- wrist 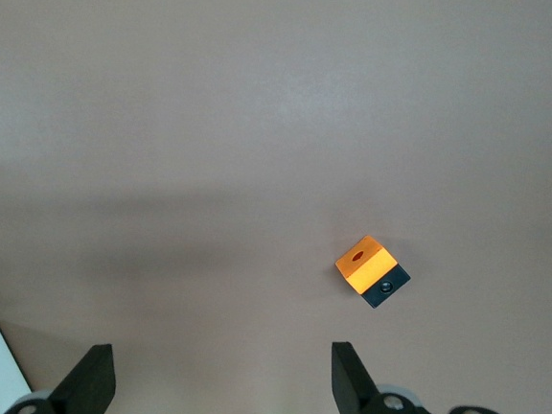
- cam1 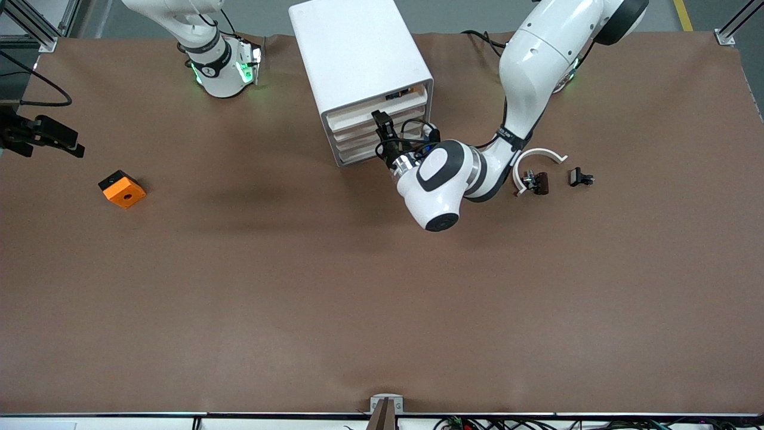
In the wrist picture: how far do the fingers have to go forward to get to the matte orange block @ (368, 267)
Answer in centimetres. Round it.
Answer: 36cm
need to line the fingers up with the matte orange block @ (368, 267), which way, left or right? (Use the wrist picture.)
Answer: Right
